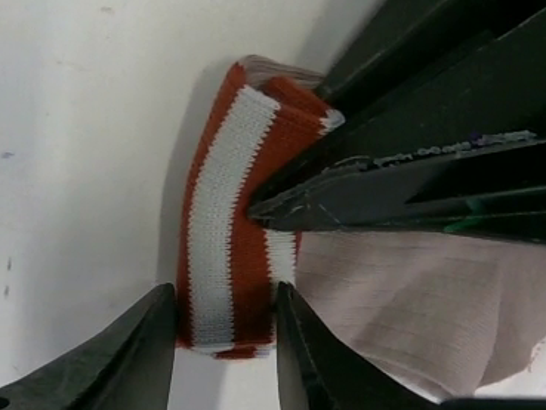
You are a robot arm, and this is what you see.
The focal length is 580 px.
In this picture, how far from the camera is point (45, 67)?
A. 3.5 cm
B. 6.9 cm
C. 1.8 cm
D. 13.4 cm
D. 13.4 cm
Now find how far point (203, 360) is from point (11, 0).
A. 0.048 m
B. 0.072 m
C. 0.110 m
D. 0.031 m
C. 0.110 m
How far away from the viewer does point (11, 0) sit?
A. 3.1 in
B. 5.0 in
B. 5.0 in
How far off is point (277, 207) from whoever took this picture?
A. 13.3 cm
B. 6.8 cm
A. 13.3 cm
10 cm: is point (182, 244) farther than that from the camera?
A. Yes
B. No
A. Yes
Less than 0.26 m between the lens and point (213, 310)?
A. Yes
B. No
A. Yes
